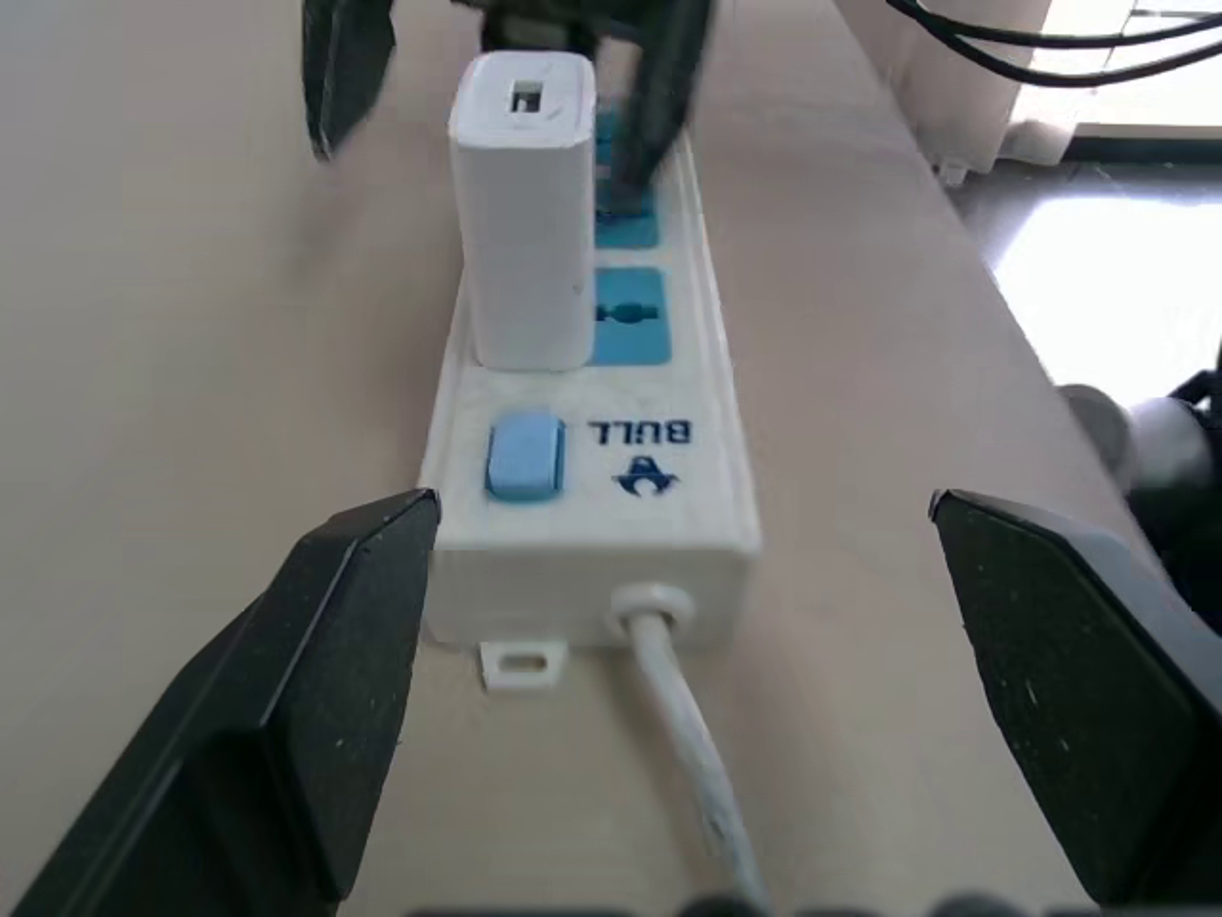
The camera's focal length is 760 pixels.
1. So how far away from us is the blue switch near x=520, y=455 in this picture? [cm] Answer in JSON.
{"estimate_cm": 12.5}
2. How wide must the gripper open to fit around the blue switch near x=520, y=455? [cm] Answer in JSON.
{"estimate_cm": 1.3}
